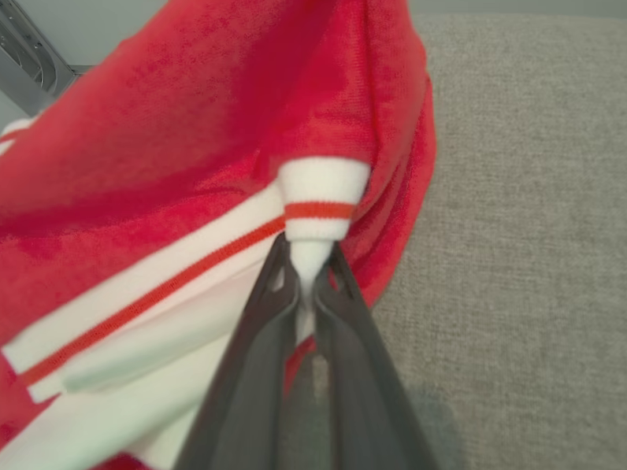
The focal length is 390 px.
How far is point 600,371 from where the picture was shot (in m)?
0.103

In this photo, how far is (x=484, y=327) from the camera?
11.3cm

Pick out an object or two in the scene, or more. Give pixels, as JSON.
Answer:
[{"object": "red garment", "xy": [168, 156]}]

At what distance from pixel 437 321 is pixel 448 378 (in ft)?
0.052

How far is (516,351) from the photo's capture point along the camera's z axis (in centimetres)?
10.8

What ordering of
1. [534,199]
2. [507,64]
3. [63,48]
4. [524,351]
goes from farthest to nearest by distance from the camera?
1. [63,48]
2. [507,64]
3. [534,199]
4. [524,351]

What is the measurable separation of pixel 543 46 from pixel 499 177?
0.078m

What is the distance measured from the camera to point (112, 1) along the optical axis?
0.505 meters

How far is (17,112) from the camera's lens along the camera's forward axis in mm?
534

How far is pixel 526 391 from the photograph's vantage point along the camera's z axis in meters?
0.103

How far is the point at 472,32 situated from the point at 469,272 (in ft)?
0.406

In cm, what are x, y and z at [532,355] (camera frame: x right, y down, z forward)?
(6.0, 3.3, 10.7)

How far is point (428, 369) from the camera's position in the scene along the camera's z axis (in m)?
0.109

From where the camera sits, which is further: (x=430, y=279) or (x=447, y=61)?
(x=447, y=61)

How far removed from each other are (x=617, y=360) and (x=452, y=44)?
0.464 ft

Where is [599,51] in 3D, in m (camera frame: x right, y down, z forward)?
(0.121, -0.078, 0.161)

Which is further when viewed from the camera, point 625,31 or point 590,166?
point 625,31

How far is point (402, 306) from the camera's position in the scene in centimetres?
11.9
